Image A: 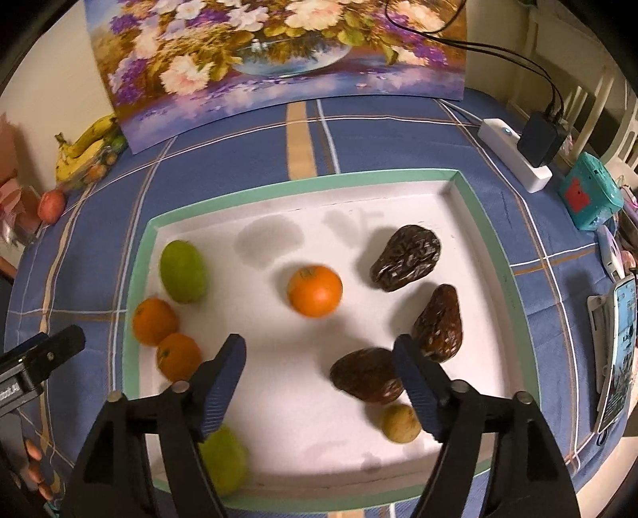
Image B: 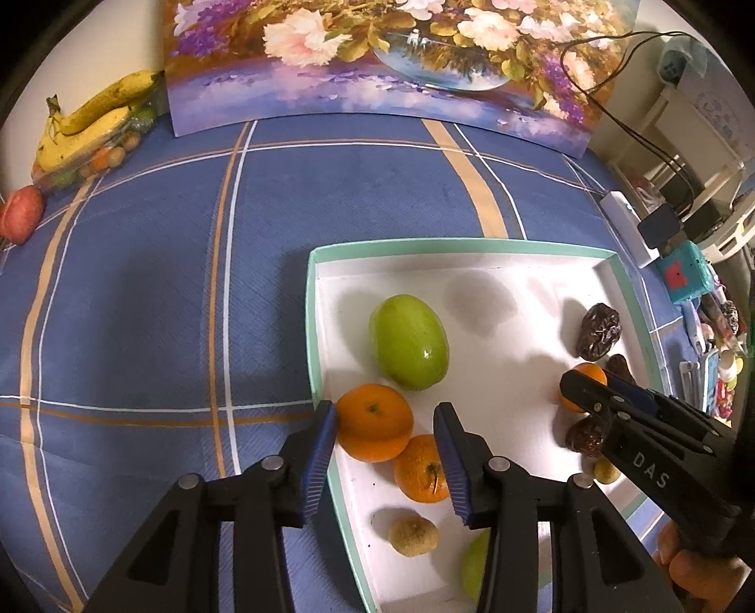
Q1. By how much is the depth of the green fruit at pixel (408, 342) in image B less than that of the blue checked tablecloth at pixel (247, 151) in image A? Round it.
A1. 4 in

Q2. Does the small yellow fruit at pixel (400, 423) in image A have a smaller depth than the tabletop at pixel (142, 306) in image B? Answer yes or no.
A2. yes

